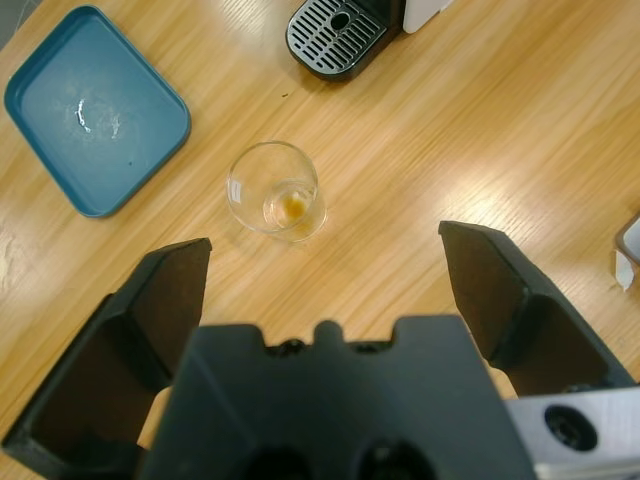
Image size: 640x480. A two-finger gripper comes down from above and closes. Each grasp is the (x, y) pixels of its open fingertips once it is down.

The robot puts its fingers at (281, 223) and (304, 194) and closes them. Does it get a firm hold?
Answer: No

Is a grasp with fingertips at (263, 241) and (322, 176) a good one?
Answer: Yes

